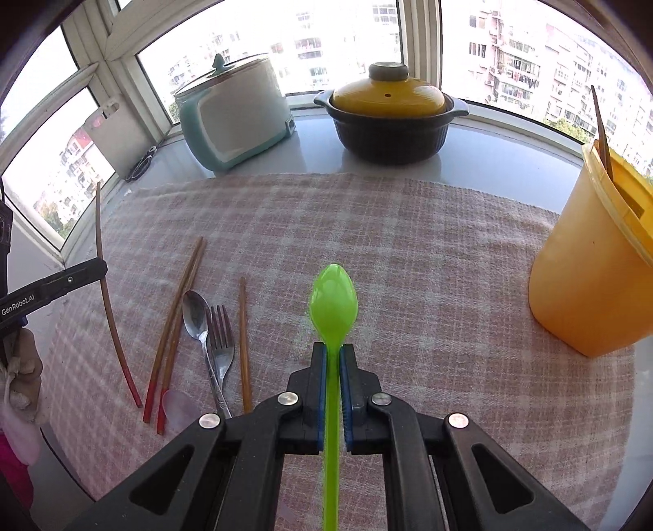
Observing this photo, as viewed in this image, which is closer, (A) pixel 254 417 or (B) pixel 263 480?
(B) pixel 263 480

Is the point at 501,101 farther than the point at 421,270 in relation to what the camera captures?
Yes

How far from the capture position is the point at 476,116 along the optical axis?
1.045 ft

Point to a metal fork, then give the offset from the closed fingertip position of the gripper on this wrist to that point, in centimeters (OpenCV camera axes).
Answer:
[221, 339], offset (-9.7, 1.3, 7.8)

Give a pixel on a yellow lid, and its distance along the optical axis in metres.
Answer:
(388,114), 0.214 metres

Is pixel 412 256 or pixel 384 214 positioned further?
pixel 384 214

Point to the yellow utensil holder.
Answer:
[588, 261]

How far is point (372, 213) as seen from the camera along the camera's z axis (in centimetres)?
24.7

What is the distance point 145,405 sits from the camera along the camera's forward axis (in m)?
0.181

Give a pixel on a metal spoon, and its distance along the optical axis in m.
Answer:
(196, 314), 0.220 m

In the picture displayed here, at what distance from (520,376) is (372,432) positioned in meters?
0.163

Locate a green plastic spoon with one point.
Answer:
(334, 302)

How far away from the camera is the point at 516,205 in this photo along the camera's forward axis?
225mm

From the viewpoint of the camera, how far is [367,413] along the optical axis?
0.076m

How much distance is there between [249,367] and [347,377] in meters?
0.128

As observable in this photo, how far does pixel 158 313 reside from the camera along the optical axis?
0.770ft

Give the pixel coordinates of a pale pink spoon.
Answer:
(179, 408)

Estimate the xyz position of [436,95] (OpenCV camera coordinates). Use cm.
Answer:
(12.9, -22.5, 21.6)

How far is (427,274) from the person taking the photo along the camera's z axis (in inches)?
8.09

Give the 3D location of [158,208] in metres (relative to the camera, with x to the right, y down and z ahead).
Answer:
(-0.285, -0.127, 0.336)

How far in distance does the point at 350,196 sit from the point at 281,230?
8.4 cm

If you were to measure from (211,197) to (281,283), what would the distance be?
0.630 ft

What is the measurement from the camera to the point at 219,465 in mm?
55
